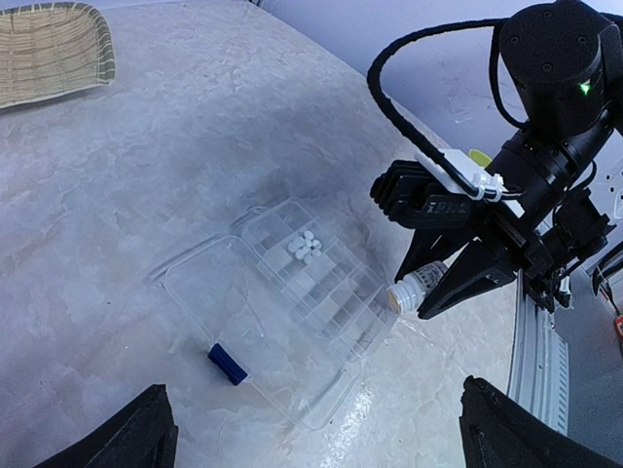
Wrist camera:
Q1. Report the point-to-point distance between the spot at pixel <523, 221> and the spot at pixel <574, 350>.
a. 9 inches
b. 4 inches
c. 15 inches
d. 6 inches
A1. c

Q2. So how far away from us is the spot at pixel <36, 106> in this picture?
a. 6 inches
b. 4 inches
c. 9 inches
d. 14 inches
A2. c

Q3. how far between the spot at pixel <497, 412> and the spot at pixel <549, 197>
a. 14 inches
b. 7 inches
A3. b

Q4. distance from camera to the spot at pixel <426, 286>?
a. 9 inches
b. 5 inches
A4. a

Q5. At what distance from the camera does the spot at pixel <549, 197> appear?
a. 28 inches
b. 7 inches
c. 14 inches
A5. b

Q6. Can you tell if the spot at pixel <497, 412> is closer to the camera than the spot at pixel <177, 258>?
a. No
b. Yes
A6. b

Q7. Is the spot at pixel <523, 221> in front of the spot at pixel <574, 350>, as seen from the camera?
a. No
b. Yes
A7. b

